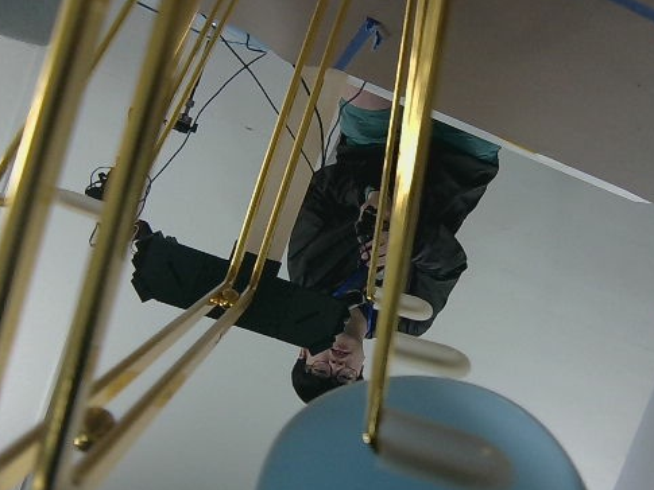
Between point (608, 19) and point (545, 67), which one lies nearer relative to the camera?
point (608, 19)

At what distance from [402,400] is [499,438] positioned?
0.03 metres

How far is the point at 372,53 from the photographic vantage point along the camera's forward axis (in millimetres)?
504

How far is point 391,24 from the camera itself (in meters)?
0.41

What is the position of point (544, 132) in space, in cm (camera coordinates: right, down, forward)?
(19.6, -10.2, 55.3)

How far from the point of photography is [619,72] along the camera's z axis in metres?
0.33

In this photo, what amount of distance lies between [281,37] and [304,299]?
76.9cm

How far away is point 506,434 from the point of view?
0.607ft

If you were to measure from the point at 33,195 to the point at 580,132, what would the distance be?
497 mm

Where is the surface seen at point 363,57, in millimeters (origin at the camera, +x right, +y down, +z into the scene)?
(31, -162, 536)

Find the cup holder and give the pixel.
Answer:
(405, 182)

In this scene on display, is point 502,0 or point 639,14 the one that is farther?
point 502,0

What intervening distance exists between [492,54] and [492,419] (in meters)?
0.27

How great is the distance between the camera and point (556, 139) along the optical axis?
1.833 feet

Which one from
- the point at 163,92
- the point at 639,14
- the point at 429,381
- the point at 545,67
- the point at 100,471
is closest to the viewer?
the point at 163,92

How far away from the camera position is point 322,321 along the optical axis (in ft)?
4.23

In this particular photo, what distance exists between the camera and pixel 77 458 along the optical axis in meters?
0.11

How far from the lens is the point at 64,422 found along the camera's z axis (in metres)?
0.08
